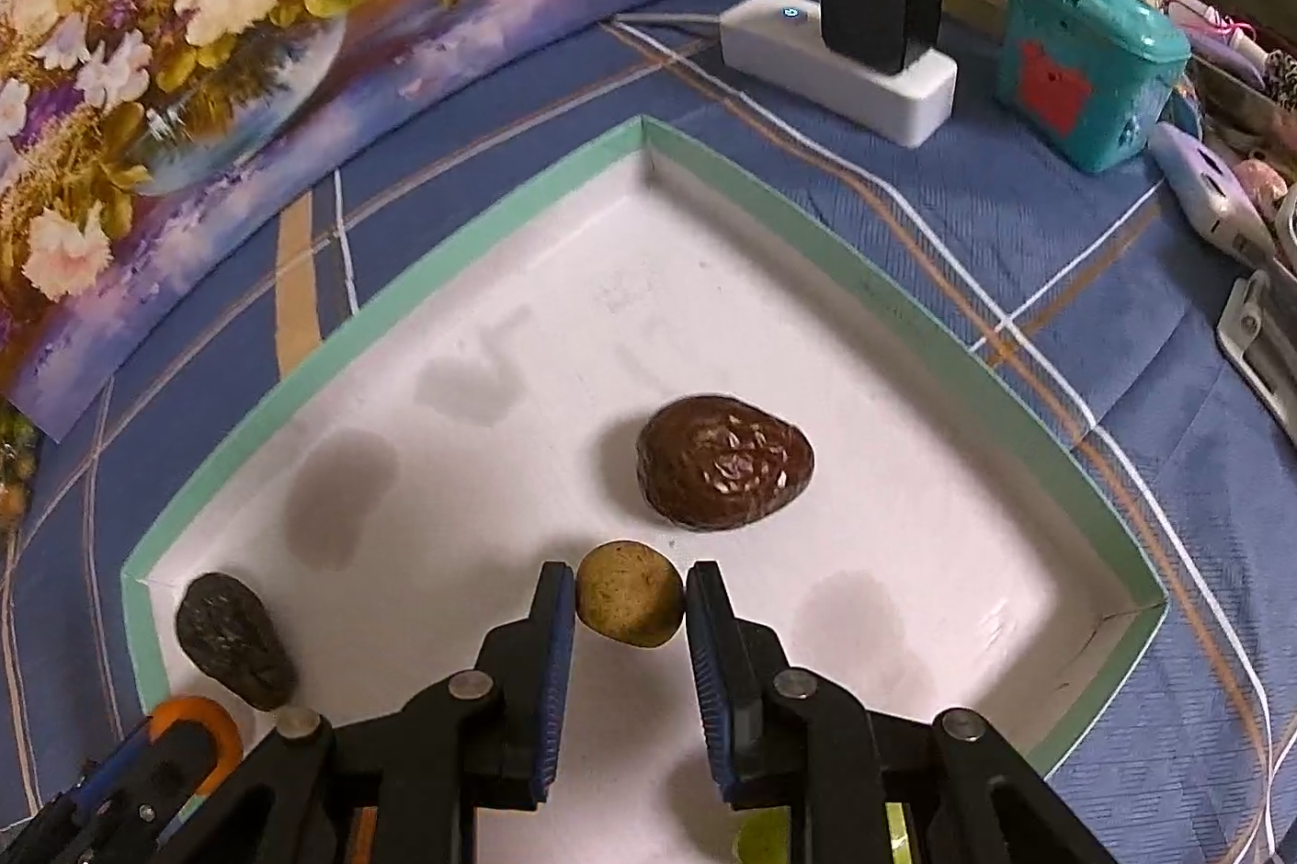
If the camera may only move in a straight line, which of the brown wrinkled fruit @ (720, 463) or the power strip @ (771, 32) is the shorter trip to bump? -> The brown wrinkled fruit
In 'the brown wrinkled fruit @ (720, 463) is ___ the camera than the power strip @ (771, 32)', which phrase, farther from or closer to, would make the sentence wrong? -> Farther from
